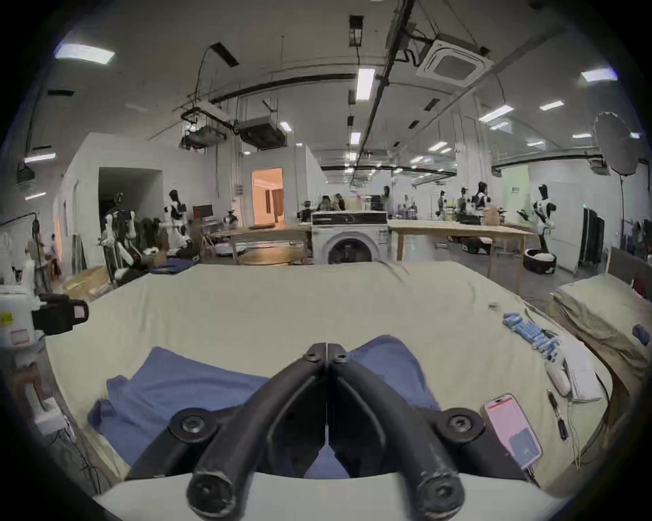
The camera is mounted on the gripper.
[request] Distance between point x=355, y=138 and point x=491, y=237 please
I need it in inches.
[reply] 254.2 in
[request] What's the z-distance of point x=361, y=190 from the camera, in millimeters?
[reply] 7466 mm
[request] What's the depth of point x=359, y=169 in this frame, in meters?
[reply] 7.215 m
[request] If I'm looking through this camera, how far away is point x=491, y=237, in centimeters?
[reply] 130.2 cm
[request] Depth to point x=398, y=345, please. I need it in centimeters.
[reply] 36.6 cm
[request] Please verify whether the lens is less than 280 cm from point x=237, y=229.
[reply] yep
